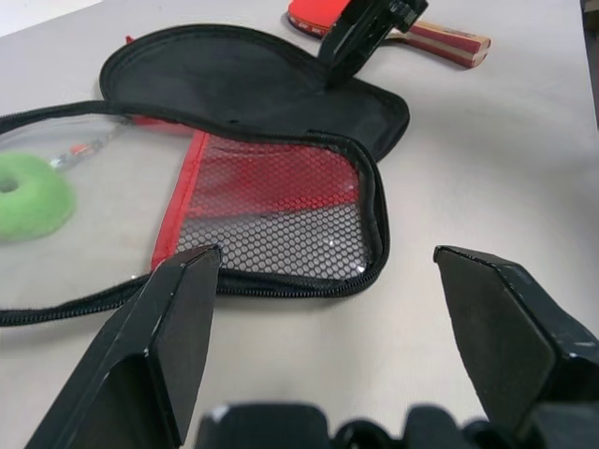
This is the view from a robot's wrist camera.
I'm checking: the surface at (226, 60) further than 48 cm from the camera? no
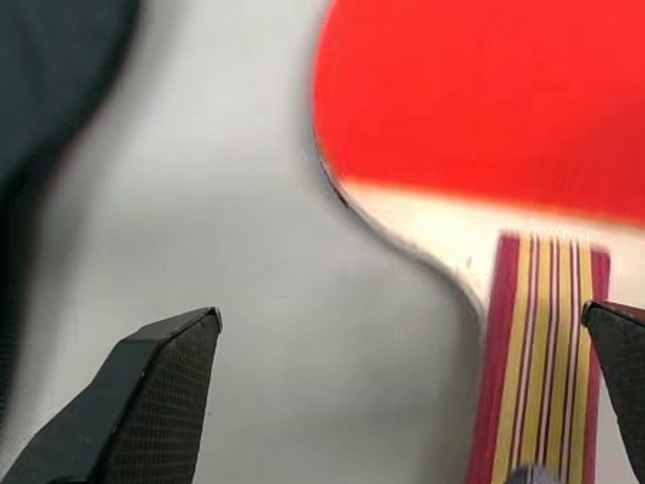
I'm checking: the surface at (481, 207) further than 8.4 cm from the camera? yes
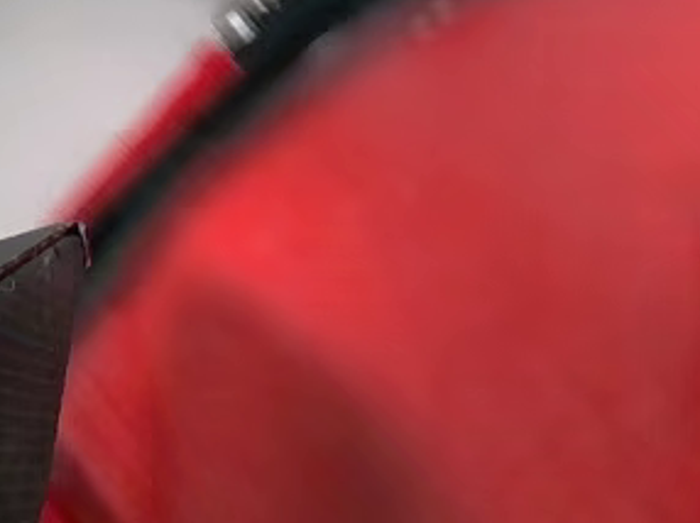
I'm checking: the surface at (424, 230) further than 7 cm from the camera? yes
